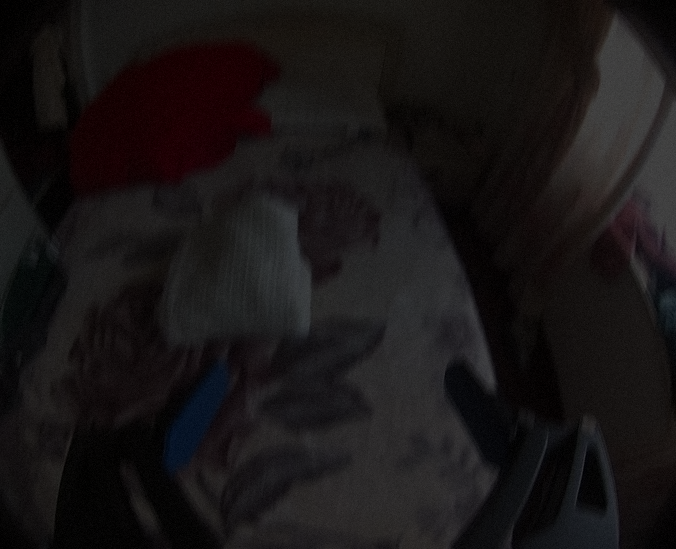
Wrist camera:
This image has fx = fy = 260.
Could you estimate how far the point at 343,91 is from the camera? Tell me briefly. 1001 millimetres, roughly.
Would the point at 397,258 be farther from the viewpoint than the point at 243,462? yes
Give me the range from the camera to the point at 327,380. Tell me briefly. Around 486 millimetres.
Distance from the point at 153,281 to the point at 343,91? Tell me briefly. About 1160 millimetres apart.
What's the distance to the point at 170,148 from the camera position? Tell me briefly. I'd estimate 707 millimetres.
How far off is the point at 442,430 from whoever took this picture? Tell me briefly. 445 millimetres.
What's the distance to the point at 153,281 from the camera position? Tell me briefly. About 562 millimetres from the camera.
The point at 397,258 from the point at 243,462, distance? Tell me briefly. Approximately 593 millimetres.
